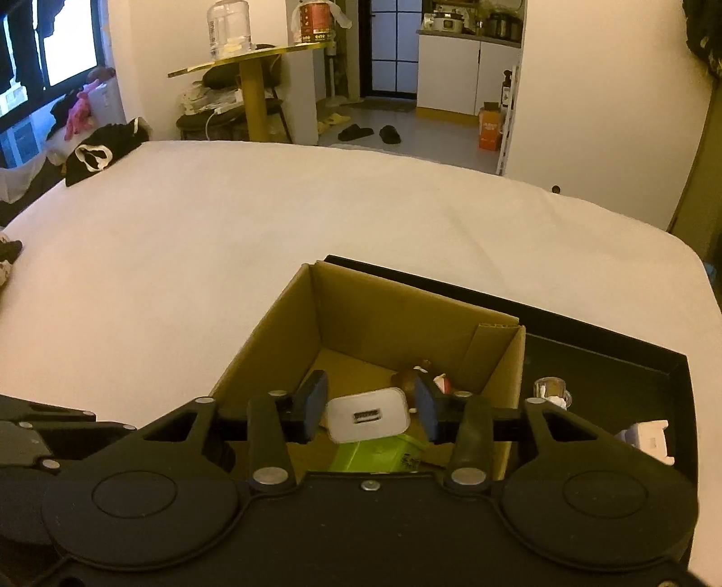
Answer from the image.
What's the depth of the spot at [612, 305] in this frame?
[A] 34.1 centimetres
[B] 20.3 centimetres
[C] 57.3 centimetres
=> [A] 34.1 centimetres
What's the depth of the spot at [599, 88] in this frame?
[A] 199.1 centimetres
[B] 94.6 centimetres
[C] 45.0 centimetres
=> [B] 94.6 centimetres
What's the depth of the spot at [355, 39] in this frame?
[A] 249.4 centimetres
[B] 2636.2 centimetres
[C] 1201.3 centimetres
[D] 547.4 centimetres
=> [A] 249.4 centimetres
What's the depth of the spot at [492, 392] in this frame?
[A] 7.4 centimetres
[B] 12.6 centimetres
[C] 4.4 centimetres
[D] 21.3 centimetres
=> [D] 21.3 centimetres
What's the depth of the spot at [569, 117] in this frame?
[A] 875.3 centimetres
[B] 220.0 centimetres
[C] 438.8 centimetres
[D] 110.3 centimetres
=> [D] 110.3 centimetres
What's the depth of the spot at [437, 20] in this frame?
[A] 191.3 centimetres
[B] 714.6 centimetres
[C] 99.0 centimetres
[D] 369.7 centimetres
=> [A] 191.3 centimetres
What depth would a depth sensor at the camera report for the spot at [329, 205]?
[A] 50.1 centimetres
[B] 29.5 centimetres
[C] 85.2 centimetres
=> [A] 50.1 centimetres
